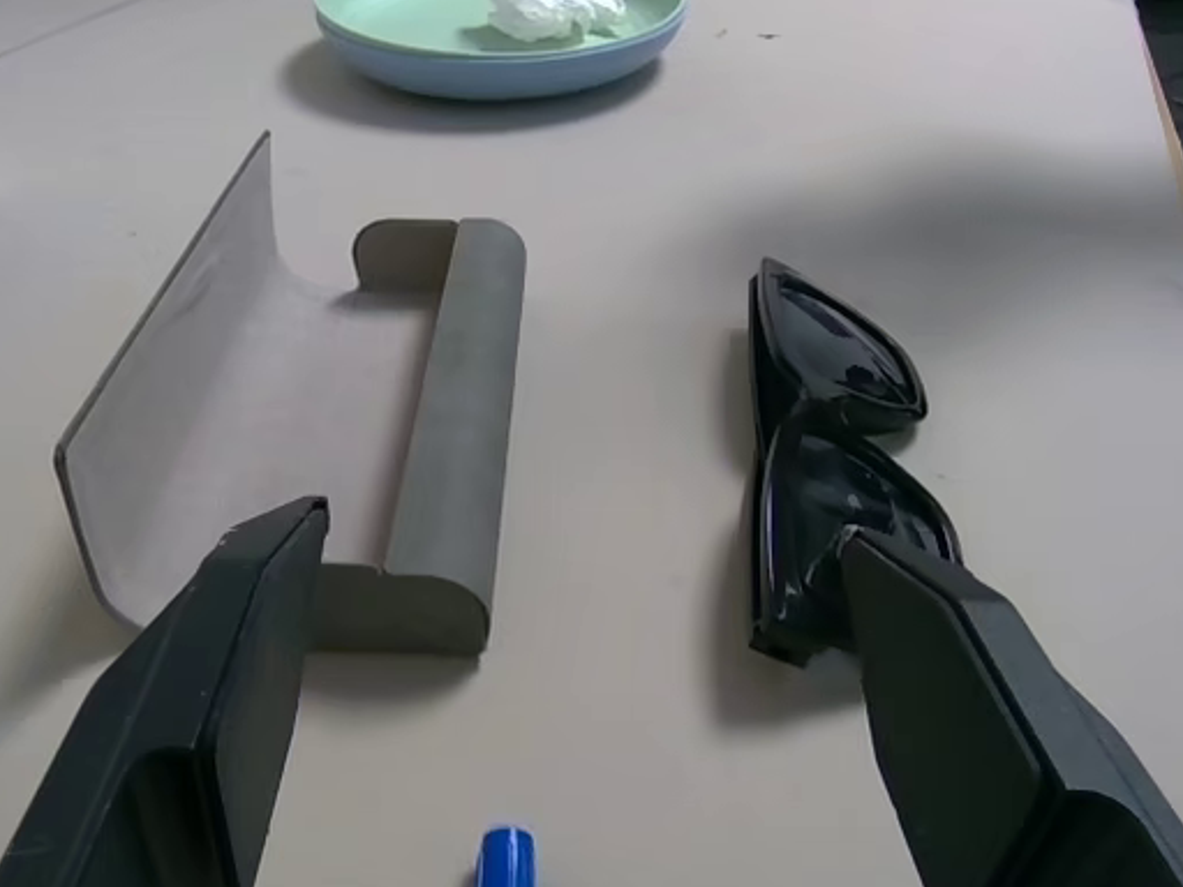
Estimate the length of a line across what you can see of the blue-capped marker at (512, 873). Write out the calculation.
Actual size ≈ 1.0 cm
Edges: (477, 873), (534, 873)
Size in the image = 534 − 477 = 57 px
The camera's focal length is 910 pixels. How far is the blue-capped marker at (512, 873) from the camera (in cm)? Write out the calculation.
Depth = focal length × actual size ÷ size in the image = 910 × 1.0 ÷ 57 = 16.0 cm
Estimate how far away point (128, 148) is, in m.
0.41
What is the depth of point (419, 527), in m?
0.20
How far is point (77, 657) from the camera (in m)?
0.21
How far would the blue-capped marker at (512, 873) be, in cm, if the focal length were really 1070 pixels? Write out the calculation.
Depth = focal length × actual size ÷ size in the image = 1070 × 1.0 ÷ 57 = 18.8 cm
